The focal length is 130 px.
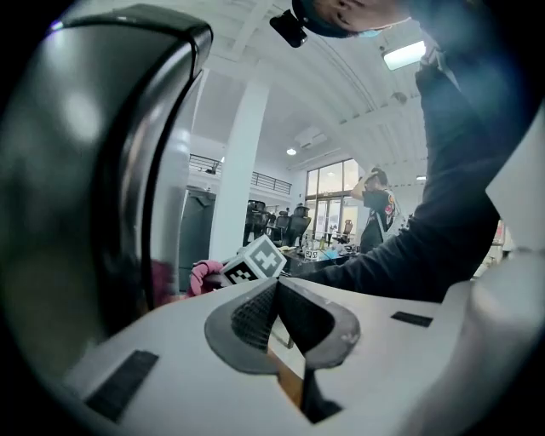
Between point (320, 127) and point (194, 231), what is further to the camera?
point (320, 127)

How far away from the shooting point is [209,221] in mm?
1206

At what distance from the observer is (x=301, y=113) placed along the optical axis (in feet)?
5.143

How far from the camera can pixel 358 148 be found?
7.395ft

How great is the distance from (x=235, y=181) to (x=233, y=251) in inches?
20.26

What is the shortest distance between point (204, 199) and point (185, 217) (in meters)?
0.258

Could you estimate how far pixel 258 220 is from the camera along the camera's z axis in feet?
6.960

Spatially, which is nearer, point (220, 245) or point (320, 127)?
point (220, 245)

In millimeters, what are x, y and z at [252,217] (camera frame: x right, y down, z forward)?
(-375, 52, 2090)

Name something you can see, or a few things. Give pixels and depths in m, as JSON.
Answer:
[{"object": "cloth", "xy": [204, 275], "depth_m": 0.250}]

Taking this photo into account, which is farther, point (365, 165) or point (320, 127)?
point (365, 165)

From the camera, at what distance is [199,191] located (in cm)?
115.2

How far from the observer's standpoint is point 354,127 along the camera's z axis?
168.2 centimetres

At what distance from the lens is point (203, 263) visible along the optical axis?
254mm

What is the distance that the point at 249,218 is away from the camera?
2.082m

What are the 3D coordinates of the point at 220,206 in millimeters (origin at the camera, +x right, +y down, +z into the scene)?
(-376, -55, 852)

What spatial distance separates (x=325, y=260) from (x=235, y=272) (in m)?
1.010

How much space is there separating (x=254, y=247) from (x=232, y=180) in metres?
0.800
